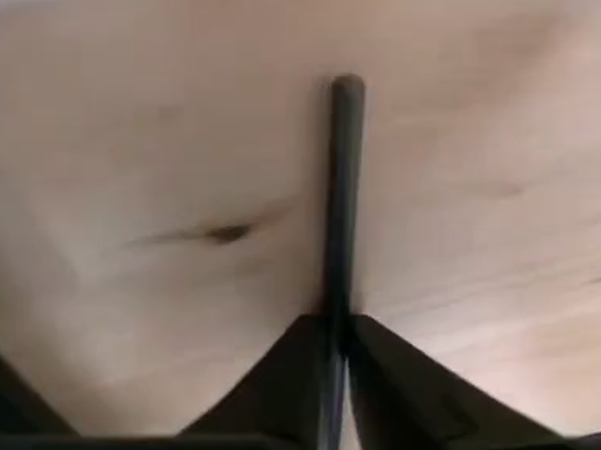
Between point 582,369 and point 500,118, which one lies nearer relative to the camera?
point 500,118

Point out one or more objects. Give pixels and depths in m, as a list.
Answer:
- brush [336,263]: 0.091 m

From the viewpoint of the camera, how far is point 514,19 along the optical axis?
7.3 centimetres

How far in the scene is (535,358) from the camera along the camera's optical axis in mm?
117

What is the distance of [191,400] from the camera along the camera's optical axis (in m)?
0.108

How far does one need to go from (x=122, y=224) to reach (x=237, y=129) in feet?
0.079

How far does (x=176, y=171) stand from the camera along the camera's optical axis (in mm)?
78

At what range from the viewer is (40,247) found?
8.0 centimetres

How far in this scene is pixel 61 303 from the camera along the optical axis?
8.7cm

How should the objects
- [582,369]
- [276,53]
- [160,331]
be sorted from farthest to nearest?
[582,369] → [160,331] → [276,53]

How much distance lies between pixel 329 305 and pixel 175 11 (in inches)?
2.21

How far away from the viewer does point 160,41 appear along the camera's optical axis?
6.7cm

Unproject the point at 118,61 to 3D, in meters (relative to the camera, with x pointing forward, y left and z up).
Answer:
(0.068, 0.024, 0.021)

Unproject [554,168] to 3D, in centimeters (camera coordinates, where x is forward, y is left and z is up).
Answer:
(8.7, -4.3, 0.9)

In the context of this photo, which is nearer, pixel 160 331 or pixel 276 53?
pixel 276 53

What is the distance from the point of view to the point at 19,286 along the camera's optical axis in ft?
0.274

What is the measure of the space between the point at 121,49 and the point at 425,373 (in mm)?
62

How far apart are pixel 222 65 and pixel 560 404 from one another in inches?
4.65
